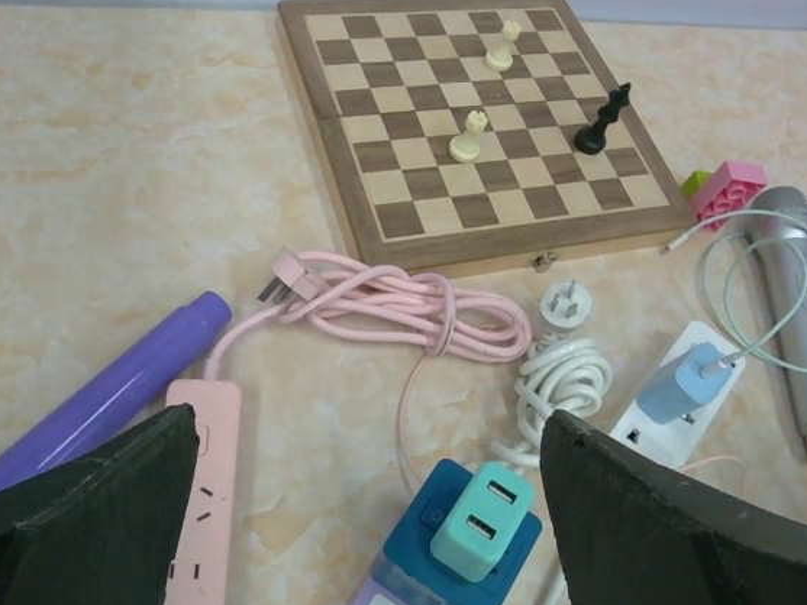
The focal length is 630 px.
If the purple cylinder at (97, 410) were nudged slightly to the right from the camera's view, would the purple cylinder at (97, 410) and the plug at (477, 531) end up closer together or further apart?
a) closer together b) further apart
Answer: a)
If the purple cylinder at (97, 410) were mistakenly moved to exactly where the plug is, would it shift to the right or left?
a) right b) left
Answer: a)
